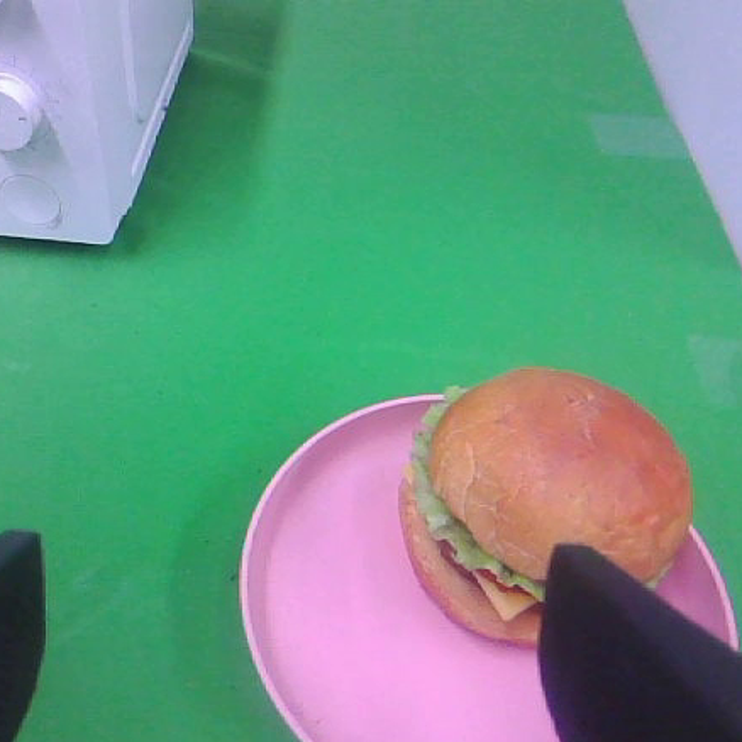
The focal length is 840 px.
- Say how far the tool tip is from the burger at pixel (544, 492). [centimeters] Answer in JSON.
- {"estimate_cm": 21.0}
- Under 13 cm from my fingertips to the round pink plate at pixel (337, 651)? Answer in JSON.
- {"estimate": false}
